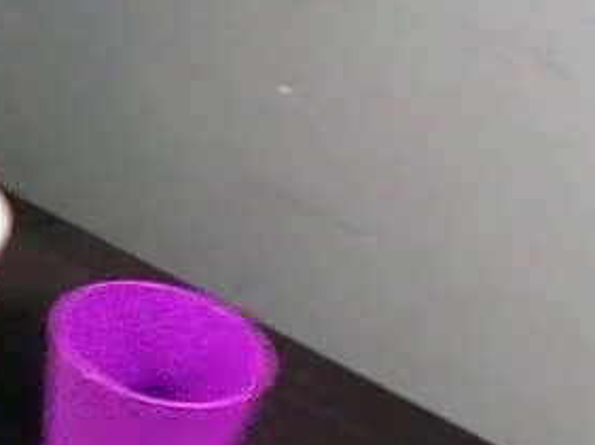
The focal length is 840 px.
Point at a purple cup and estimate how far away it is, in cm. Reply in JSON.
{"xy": [159, 376], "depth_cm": 28.0}
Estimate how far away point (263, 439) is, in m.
0.36
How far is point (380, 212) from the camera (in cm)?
71.2
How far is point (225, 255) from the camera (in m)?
0.79
